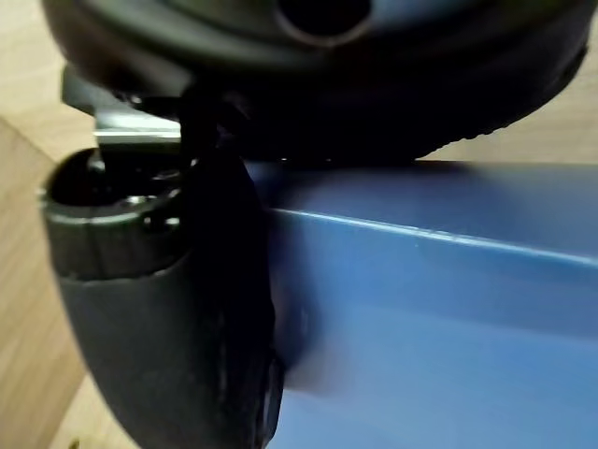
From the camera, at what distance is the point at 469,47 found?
0.138ft

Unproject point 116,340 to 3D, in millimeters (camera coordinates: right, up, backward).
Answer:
(-35, -21, -52)

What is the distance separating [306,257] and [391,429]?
2.64 inches

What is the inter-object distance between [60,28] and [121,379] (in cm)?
6.3

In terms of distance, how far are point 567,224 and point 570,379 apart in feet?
0.12

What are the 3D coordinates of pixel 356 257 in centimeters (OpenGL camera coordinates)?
(1.2, -0.7, -7.0)

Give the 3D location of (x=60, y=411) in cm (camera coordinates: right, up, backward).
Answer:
(-36.4, -26.9, -40.9)

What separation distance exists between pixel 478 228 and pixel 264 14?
0.189 feet

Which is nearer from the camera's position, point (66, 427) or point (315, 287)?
point (315, 287)

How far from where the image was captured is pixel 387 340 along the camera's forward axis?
0.255 feet

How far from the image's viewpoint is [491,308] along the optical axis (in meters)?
0.07

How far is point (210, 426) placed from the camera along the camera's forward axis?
61 millimetres

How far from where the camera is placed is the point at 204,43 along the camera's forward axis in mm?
41

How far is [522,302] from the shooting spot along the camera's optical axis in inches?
2.43

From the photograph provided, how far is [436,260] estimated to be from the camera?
64 millimetres

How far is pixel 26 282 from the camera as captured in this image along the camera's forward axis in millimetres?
389

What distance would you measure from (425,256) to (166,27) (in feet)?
0.21

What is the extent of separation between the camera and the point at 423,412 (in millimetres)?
85

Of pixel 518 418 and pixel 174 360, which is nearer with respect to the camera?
pixel 174 360

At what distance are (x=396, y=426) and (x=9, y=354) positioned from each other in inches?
20.21

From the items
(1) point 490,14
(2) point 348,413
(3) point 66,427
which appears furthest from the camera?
(3) point 66,427

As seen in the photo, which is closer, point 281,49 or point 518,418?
point 281,49

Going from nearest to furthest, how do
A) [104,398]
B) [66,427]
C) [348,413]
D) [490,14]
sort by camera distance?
[490,14], [104,398], [348,413], [66,427]
